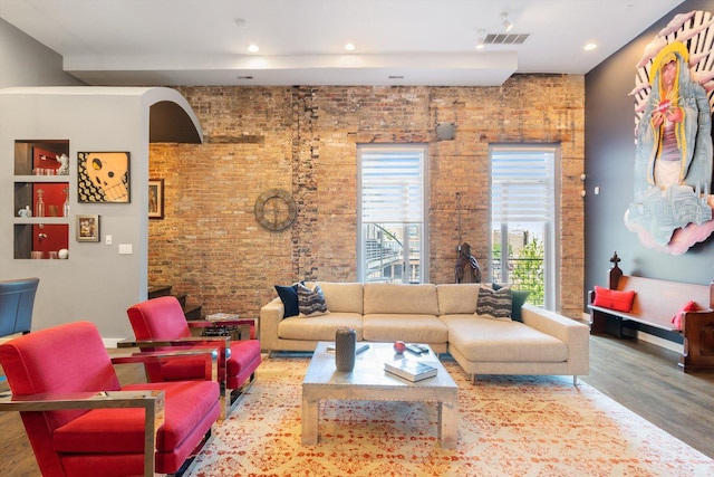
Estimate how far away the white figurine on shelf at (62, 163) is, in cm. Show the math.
Opposite edges: (62, 153), (62, 175)
True size ≈ 27.2 cm
Apparent size = 175 − 153 = 22 px
Focal length ≈ 350 px
Depth = focal length × true size ÷ apparent size = 350 × 27.2 ÷ 22 = 432.7 cm
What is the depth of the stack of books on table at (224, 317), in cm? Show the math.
Opposite edges: (205, 317), (239, 316)
True size ≈ 34.0 cm
Apparent size = √((239 − 205)² + (317 − 316)²) = 34 px
Depth = focal length × true size ÷ apparent size = 350 × 34.0 ÷ 34 = 350.0 cm
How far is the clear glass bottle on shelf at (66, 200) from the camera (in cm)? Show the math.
Opposite edges: (65, 187), (65, 217)
True size ≈ 37.1 cm
Apparent size = 217 − 187 = 30 px
Depth = focal length × true size ÷ apparent size = 350 × 37.1 ÷ 30 = 432.8 cm
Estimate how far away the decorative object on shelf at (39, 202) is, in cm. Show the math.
Opposite edges: (38, 189), (40, 217)
True size ≈ 34.9 cm
Apparent size = √((40 − 38)² + (217 − 189)²) = 28 px
Depth = focal length × true size ÷ apparent size = 350 × 34.9 ÷ 28 = 436.2 cm
